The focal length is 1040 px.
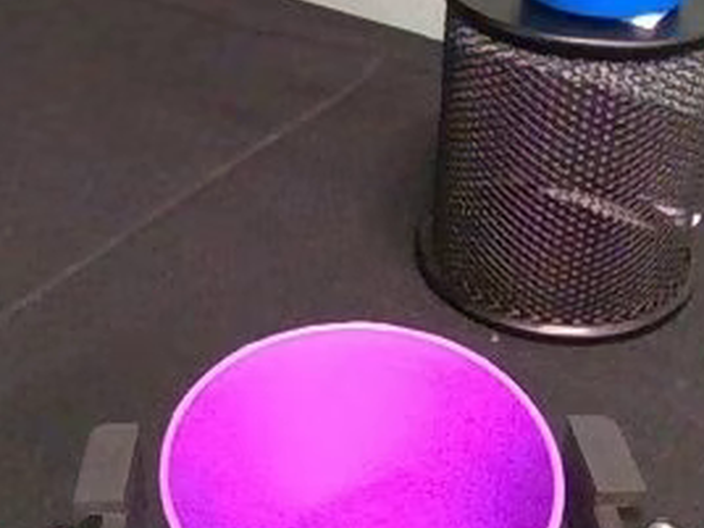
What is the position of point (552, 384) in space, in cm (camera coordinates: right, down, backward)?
(5.6, 3.3, -30.4)

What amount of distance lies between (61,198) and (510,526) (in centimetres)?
24.1

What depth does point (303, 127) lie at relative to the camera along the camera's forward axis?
0.42m

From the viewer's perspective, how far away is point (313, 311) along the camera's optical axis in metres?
0.33

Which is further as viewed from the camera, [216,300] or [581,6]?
[216,300]

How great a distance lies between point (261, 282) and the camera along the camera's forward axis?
1.107 feet

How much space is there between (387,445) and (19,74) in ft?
1.04

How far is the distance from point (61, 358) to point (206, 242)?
70 millimetres

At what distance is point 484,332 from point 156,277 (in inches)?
4.17

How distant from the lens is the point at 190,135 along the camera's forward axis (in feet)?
1.35

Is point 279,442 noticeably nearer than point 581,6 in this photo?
Yes

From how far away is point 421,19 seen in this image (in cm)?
84.1

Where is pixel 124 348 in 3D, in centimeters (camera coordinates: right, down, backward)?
(-6.8, 2.5, -30.9)

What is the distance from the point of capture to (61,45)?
0.48 meters

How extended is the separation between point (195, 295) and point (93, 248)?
0.147ft

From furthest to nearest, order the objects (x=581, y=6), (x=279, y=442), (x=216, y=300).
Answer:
(x=216, y=300)
(x=581, y=6)
(x=279, y=442)

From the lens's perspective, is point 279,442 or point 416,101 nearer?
point 279,442

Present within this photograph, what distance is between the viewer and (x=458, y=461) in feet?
0.65

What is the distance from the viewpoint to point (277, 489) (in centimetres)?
20.6

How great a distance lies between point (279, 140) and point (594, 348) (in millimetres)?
157

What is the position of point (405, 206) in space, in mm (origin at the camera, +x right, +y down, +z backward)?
(19, -21, -376)

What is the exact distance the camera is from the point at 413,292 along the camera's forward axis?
1.104ft

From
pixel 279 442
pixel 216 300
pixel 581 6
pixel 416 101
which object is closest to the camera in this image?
pixel 279 442
